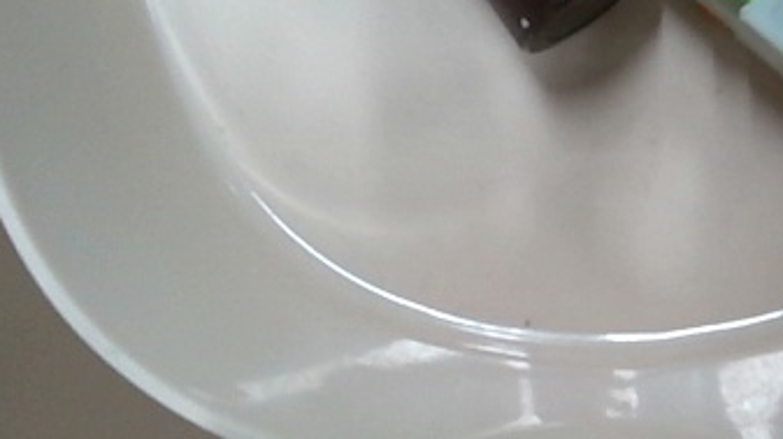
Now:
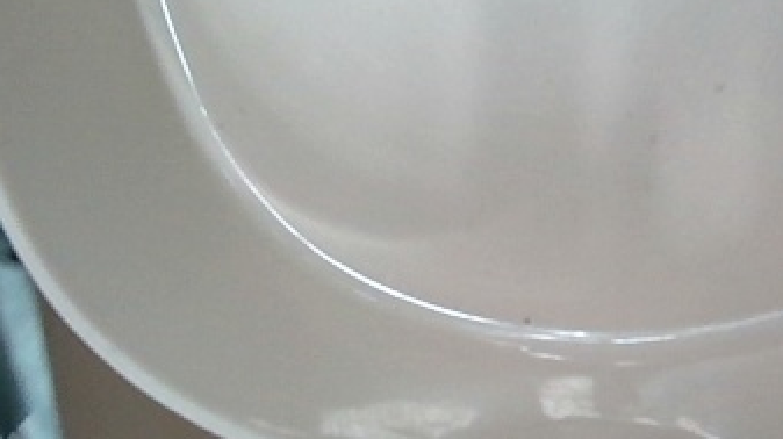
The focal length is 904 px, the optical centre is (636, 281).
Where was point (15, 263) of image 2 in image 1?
out of view
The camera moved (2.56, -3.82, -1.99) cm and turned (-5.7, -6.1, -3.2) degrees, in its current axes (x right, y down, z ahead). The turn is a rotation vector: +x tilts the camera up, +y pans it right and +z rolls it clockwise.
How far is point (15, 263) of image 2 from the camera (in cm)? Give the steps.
Match in image 1: out of view, so can't triangulate
Estimated depth ≈ 43.4 cm
